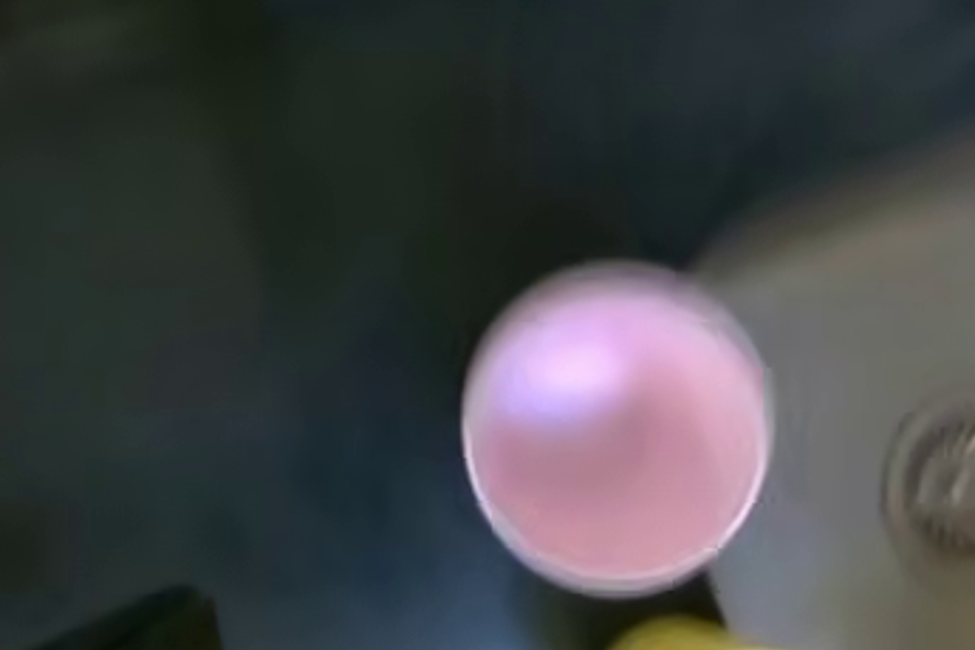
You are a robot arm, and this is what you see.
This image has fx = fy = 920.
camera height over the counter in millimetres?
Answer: 301 mm
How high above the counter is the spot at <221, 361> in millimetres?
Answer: 0 mm
